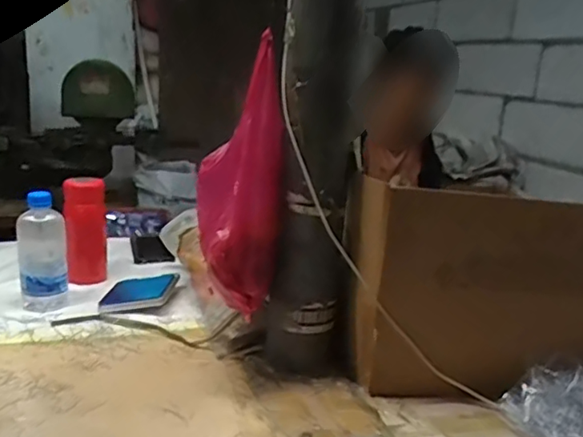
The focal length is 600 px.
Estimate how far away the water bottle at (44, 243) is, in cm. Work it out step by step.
Edge pixels: (37, 190), (46, 312)
Physical size: about 18.2 cm
Size in pixels = sqrt((46 - 37)^2 + (312 - 190)^2) = 122 px
Depth = focal length * physical size / size in pixels = 600 * 18.2 / 122 = 89.5 cm
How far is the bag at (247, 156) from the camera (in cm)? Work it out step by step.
Edge pixels: (266, 29), (247, 319)
Physical size: about 33.7 cm
Size in pixels = sqrt((266 - 247)^2 + (319 - 29)^2) = 291 px
Depth = focal length * physical size / size in pixels = 600 * 33.7 / 291 = 69.5 cm
